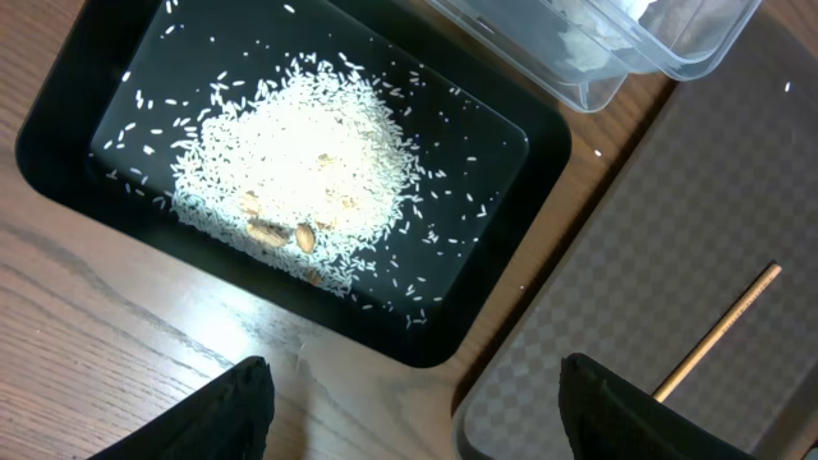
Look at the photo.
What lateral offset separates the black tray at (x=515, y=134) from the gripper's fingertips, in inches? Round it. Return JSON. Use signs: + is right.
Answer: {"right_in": 3}
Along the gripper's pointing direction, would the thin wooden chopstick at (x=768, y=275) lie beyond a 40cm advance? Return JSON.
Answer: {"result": false}
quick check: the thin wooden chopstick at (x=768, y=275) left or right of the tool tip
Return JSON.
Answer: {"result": "right"}
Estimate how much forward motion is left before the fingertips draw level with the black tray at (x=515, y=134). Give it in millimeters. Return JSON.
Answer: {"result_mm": 223}
